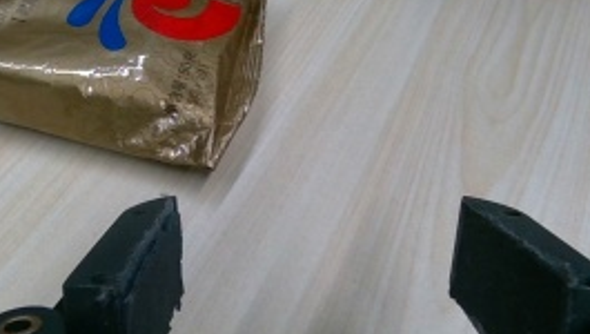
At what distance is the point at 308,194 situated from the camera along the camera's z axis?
0.161 m

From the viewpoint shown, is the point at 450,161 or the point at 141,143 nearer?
the point at 141,143

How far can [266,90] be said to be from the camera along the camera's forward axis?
0.615 feet

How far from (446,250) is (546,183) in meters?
0.050

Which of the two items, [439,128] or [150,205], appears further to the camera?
[439,128]

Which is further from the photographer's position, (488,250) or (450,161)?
(450,161)

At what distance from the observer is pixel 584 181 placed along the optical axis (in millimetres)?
176

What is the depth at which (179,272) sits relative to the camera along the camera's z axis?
98mm

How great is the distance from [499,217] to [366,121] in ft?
0.323

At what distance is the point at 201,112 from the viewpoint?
0.155 meters

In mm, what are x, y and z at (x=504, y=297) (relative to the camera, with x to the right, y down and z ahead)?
(35, 22, 82)

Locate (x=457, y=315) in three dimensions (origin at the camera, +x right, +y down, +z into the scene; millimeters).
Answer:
(48, 44, 141)

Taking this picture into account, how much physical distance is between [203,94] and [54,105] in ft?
0.156

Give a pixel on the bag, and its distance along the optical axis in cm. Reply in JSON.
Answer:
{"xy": [27, 38], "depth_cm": 15.6}

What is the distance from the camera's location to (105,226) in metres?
0.147

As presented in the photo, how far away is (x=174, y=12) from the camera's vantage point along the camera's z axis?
174 millimetres

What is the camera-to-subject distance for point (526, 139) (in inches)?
7.30
